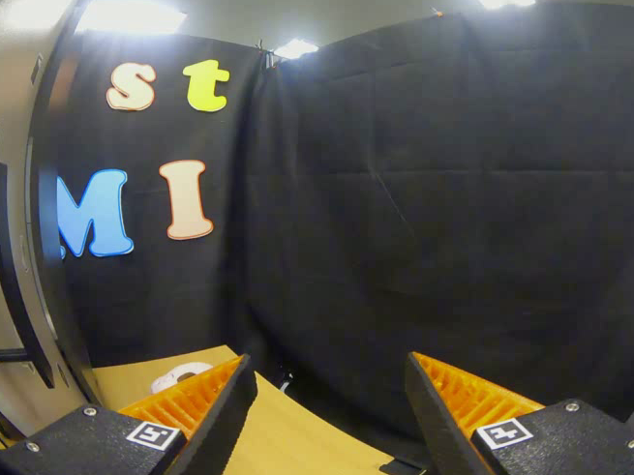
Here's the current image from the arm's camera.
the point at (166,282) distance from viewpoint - 0.858 metres
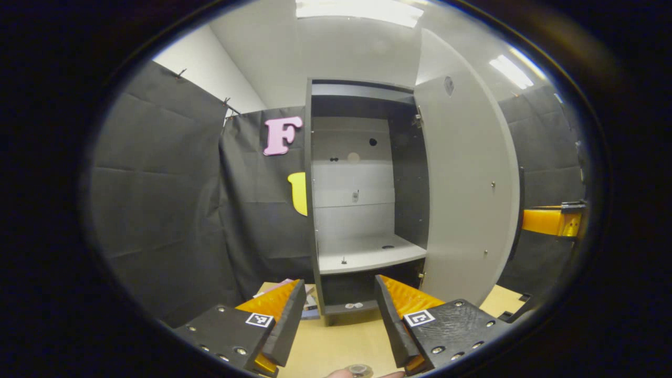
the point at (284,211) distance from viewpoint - 0.578 metres
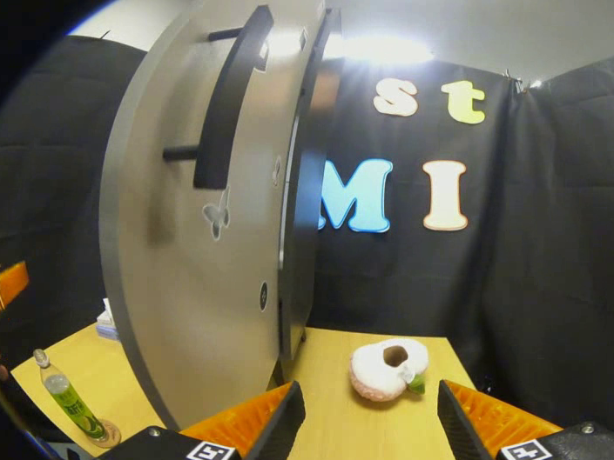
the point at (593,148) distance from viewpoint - 0.446 metres
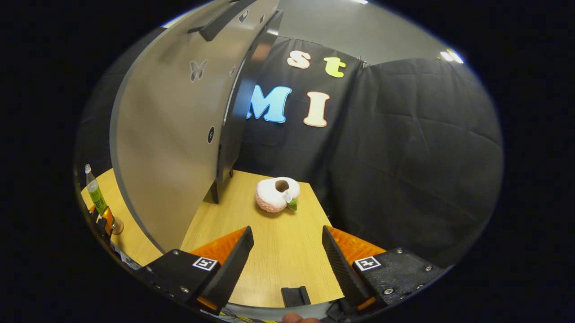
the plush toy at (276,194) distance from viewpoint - 0.495 metres
